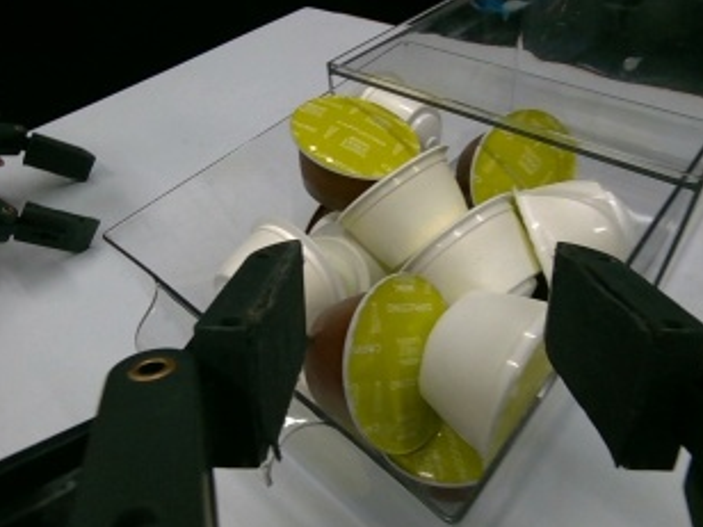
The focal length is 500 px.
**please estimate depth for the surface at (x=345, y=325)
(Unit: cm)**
13.7 cm

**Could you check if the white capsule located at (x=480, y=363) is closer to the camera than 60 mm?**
No

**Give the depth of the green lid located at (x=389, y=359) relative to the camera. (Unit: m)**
0.138 m

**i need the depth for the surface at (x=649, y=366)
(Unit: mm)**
66 mm

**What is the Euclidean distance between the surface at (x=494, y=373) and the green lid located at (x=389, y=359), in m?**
0.033 m

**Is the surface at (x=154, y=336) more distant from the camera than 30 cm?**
No

